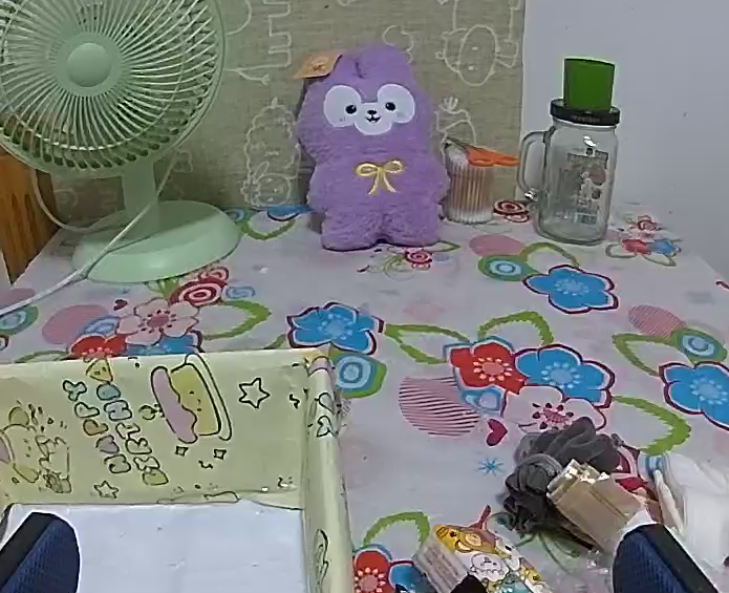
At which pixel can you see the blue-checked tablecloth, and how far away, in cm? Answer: Not in frame
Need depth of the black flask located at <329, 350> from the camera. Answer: Not in the image
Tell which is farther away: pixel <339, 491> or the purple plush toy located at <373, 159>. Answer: The purple plush toy located at <373, 159>
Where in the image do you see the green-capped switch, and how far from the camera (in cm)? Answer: Green-capped switch not found
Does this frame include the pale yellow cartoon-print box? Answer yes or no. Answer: Yes
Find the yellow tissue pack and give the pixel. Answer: <499, 584>
